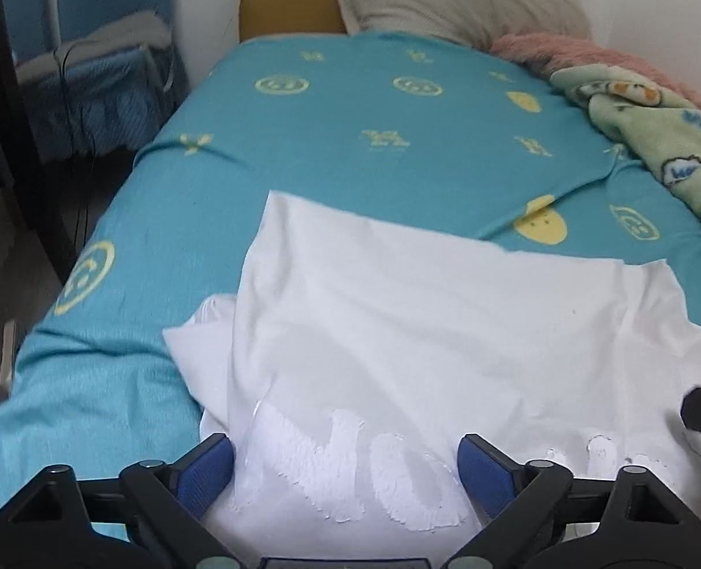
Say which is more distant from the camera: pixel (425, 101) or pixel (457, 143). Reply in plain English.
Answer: Between pixel (425, 101) and pixel (457, 143), the more distant from the lens is pixel (425, 101).
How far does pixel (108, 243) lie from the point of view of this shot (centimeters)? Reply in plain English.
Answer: Pixel (108, 243) has a depth from the camera of 30.6 centimetres.
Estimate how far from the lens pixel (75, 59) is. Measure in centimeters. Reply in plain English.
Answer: Pixel (75, 59) lies at roughly 68.0 centimetres from the camera.
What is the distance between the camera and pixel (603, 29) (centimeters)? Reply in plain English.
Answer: Pixel (603, 29) appears at a camera distance of 101.2 centimetres.
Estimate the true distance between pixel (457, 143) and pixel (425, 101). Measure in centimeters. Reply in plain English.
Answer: Between pixel (457, 143) and pixel (425, 101), the distance is 13.2 centimetres.
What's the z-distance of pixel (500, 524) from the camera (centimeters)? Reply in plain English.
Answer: Pixel (500, 524) appears at a camera distance of 6.7 centimetres.
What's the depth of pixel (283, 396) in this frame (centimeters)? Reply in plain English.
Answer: From where the picture was taken, pixel (283, 396) is about 15.4 centimetres away.
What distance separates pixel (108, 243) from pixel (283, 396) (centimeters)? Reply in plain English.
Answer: The distance of pixel (108, 243) from pixel (283, 396) is about 24.0 centimetres.
